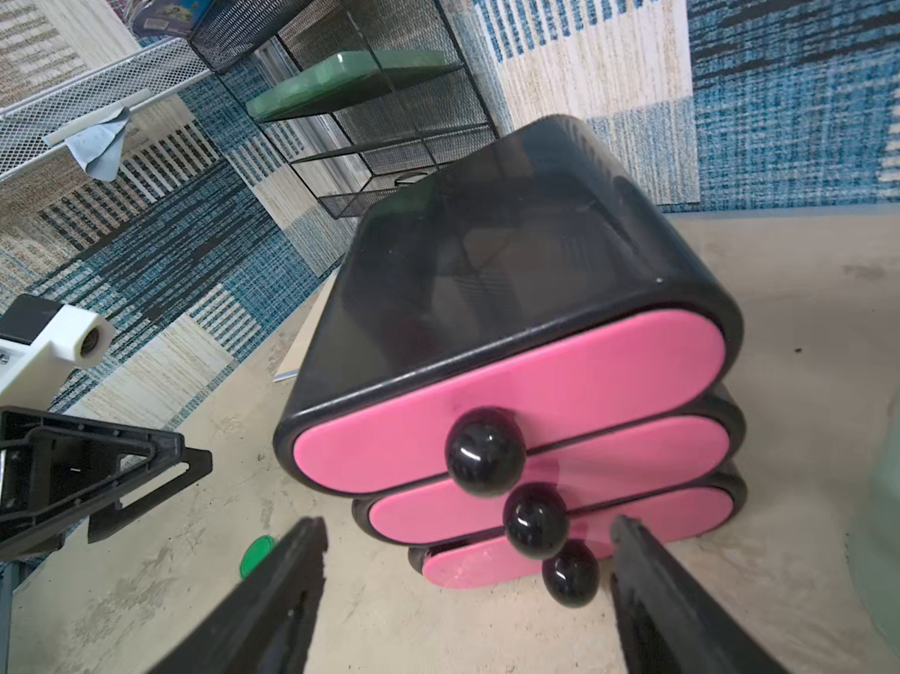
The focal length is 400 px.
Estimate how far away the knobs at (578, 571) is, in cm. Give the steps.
Real size ≈ 2.8 cm
Opposite edges: (550, 594), (596, 558)
Size in the image = √((596 − 550)² + (594 − 558)²) = 58 px
Depth = focal length × real size / size in the image = 400 × 2.8 / 58 = 19.3 cm
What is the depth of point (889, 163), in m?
0.34
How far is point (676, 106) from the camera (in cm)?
40.7
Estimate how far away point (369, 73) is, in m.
0.41
